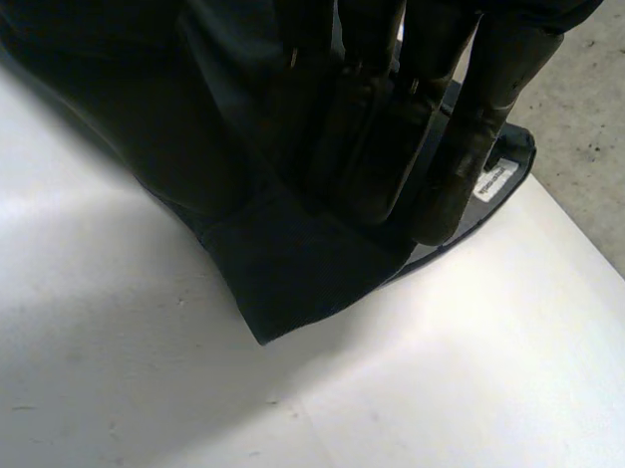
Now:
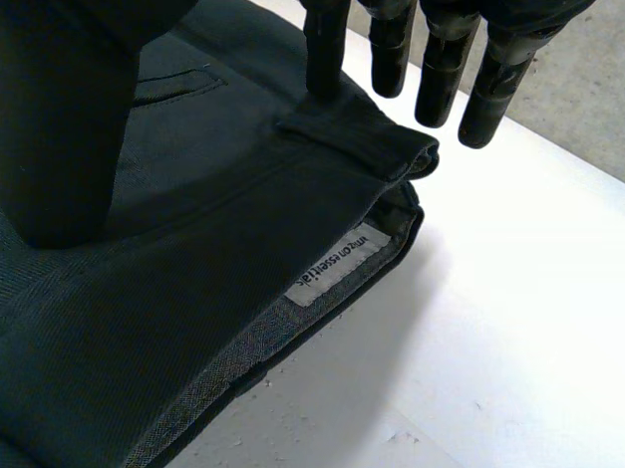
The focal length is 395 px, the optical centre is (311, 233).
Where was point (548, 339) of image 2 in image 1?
[482, 394]
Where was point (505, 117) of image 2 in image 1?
[548, 194]
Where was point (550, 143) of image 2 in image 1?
[582, 235]
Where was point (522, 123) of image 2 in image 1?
[562, 207]
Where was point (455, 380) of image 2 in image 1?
[364, 385]
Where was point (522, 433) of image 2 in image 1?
[408, 460]
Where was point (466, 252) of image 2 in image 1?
[438, 284]
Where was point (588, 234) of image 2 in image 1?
[577, 326]
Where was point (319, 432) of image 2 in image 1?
[205, 364]
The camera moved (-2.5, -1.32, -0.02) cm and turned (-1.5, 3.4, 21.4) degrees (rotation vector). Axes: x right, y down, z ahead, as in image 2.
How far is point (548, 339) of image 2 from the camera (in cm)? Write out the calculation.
Match in image 1: (482, 394)
Lens distortion: small
Without the rotation = (482, 394) rotated by (1.5, -3.4, -21.4) degrees = (497, 312)
Parallax in x = 497 - 548 = -51 px
Pixels from centre = 497 - 311 = 186 px
Depth = (focal length · move right - pixels from centre · move ahead) / parallax = (395 · (-2.5) - 186 · (-0.02)) / (-51) = (-987.5 - (-3.72)) / (-51) = -983.78 / (-51) = 19.3 cm
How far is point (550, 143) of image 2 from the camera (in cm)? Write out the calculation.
Match in image 1: (582, 235)
Lens distortion: small
Without the rotation = (582, 235) rotated by (1.5, -3.4, -21.4) degrees = (531, 134)
Parallax in x = 531 - 550 = -19 px
Pixels from centre = 531 - 311 = 220 px
Depth = (focal length · move right - pixels from centre · move ahead) / parallax = (395 · (-2.5) - 220 · (-0.02)) / (-19) = (-987.5 - (-4.4)) / (-19) = -983.1 / (-19) = 51.7 cm
